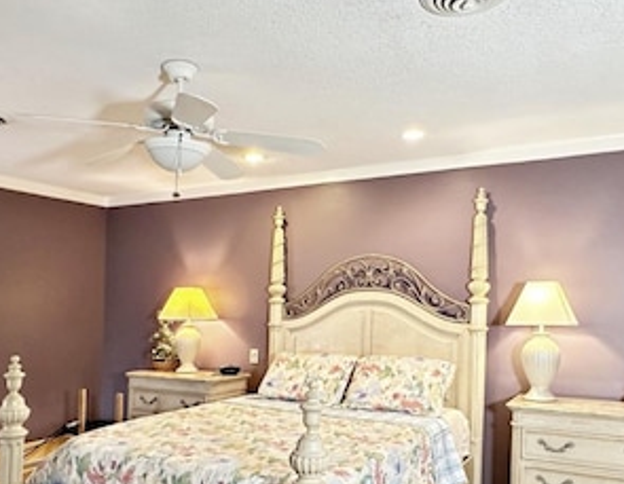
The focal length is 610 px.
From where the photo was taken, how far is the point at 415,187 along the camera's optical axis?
14.9 ft

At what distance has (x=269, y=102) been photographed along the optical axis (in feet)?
10.8

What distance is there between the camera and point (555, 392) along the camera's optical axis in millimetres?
3905

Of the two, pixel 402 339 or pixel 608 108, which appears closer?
pixel 608 108

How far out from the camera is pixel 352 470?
250cm

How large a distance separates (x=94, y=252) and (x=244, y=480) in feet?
13.7

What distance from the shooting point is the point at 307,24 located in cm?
241

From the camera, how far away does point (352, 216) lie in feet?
15.7

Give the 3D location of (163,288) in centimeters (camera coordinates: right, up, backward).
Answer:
(-138, -45, -574)

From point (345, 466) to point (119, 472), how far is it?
3.24ft

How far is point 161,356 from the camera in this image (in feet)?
17.5

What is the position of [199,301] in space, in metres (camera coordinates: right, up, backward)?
(-0.93, -0.51, -5.09)

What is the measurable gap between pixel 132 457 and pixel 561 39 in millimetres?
2498

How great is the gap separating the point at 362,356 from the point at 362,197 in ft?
4.02

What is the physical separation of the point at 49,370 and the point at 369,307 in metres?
3.01

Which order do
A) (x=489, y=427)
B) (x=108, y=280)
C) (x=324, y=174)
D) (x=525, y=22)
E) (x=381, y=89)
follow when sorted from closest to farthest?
(x=525, y=22) → (x=381, y=89) → (x=489, y=427) → (x=324, y=174) → (x=108, y=280)

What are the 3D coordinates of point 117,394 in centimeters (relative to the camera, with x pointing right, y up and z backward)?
(-186, -148, -582)

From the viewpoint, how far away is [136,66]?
110 inches

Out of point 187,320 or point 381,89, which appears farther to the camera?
point 187,320

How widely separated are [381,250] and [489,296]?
2.90 feet

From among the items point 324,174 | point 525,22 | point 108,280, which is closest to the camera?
point 525,22

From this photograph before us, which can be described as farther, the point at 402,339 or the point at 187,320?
the point at 187,320

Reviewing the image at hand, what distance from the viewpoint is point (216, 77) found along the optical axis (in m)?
2.94
